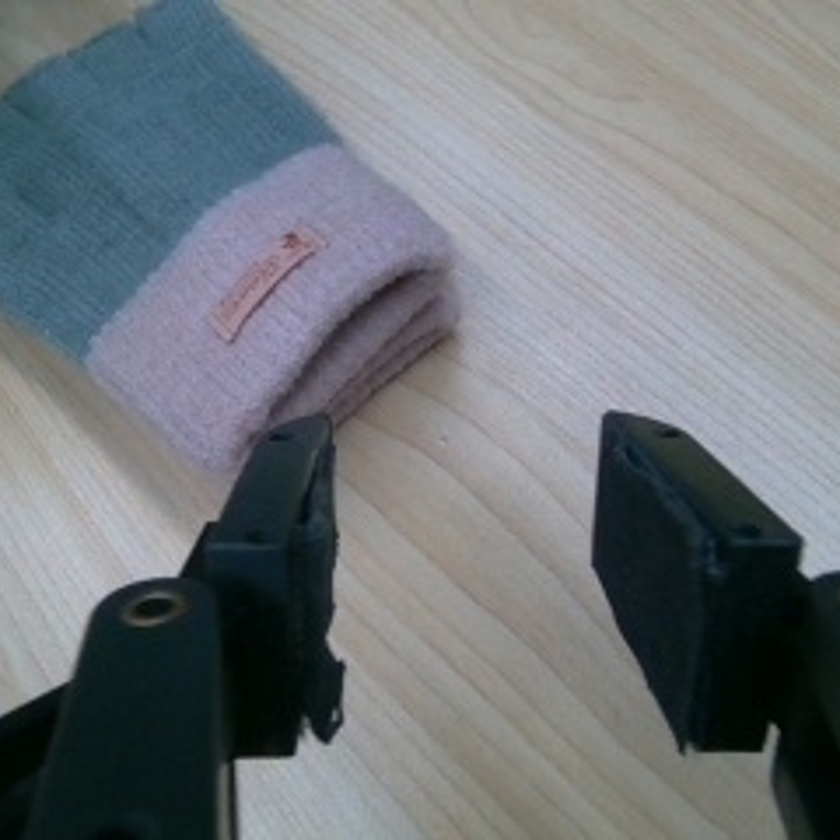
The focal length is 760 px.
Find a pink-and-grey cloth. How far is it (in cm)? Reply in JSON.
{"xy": [183, 236], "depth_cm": 18.7}
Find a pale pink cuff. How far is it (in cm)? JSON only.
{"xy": [358, 306], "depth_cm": 17.3}
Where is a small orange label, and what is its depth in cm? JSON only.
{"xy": [302, 239], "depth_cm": 17.3}
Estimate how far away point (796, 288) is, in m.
0.200
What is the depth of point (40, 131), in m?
0.228
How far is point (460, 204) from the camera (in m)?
0.219
